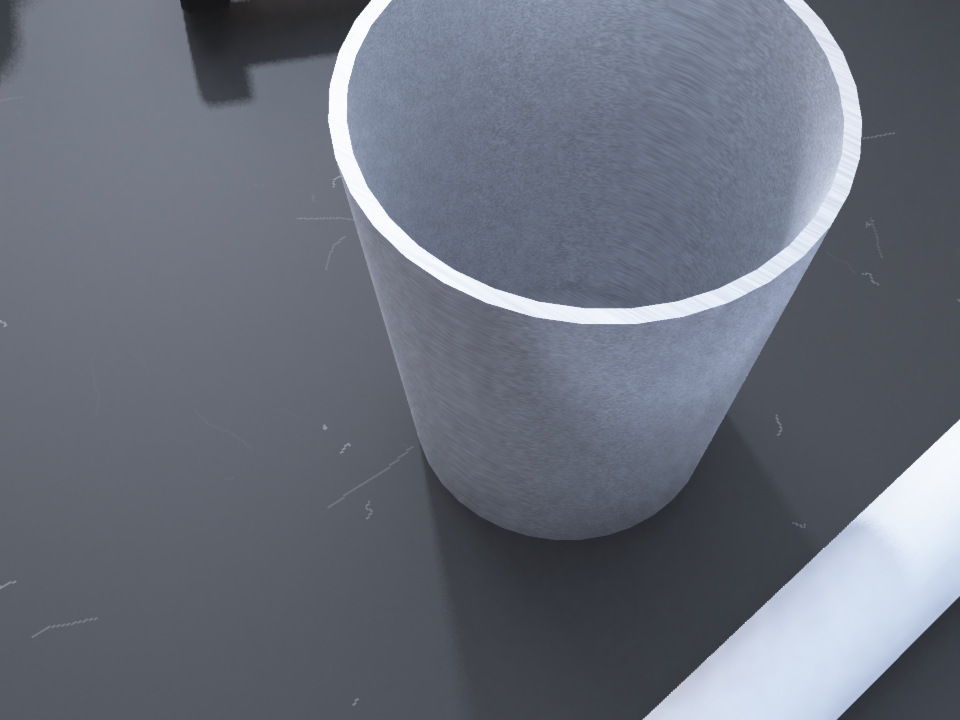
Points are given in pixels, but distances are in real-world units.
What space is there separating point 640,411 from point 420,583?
75 millimetres

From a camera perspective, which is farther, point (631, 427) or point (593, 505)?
point (593, 505)

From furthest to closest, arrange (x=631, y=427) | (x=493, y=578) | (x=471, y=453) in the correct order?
1. (x=493, y=578)
2. (x=471, y=453)
3. (x=631, y=427)

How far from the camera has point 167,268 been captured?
1.340 ft

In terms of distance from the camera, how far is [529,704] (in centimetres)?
35.4

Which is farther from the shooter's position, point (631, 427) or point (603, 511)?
point (603, 511)

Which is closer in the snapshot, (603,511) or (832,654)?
(832,654)

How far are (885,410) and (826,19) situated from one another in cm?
11.5

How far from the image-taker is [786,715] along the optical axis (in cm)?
32.9

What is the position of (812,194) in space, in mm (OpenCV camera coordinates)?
(58, -29, 317)

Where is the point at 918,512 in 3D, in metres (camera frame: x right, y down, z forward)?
(0.085, 0.029, 0.349)

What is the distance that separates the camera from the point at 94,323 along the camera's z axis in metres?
0.400

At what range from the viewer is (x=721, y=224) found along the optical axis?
1.188 feet

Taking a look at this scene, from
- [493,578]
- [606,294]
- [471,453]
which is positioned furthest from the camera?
[606,294]

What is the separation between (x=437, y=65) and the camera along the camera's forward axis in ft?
1.113

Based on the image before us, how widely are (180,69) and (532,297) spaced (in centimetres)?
10.9

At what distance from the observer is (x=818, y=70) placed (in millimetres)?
316

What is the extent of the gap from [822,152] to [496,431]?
76 millimetres

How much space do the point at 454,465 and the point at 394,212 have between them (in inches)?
2.06

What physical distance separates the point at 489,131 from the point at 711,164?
0.045 m

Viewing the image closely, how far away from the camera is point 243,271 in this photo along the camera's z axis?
0.408 metres

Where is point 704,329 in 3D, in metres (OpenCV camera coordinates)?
(0.036, -0.005, 0.291)

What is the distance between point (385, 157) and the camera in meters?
0.335
